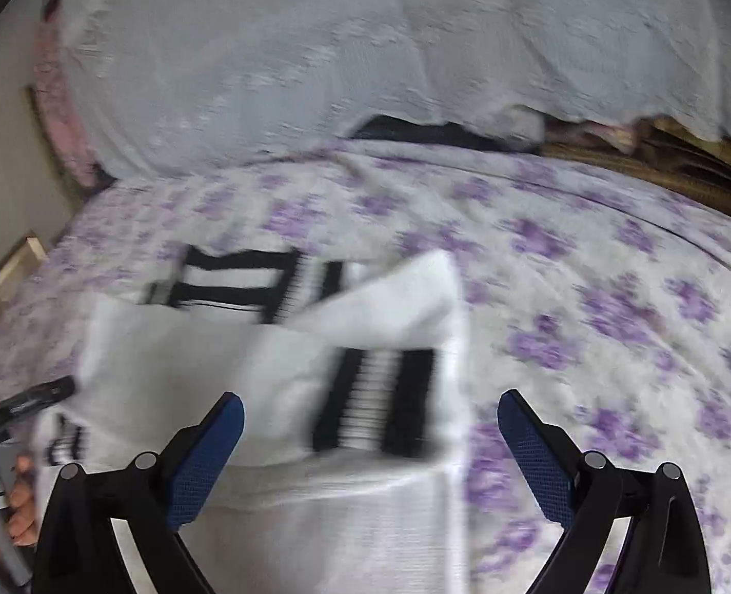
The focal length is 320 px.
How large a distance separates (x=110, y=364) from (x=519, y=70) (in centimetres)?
57.8

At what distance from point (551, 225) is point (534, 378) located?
0.14 meters

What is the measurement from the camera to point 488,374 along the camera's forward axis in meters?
0.17

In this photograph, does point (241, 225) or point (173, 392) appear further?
point (241, 225)

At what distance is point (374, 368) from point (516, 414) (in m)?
0.10

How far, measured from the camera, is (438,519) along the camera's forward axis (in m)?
0.12

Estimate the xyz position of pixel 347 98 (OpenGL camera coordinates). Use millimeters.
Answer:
(-31, 323, -441)

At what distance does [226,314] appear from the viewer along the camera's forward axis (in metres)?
0.25

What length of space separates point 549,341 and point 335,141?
383 mm

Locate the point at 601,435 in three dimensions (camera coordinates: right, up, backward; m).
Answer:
(0.128, -0.074, -0.124)

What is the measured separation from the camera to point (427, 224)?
270mm

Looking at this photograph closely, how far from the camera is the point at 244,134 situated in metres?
0.53

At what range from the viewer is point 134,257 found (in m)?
0.35

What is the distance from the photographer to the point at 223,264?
11.35 inches

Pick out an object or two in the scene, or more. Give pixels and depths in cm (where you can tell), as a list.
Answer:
- striped cuff (376, 398): 16.3 cm
- pale lace bedspread (371, 59)

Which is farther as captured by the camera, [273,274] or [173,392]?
[273,274]

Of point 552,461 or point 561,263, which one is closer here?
point 552,461

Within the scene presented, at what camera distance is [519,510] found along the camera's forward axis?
0.368ft
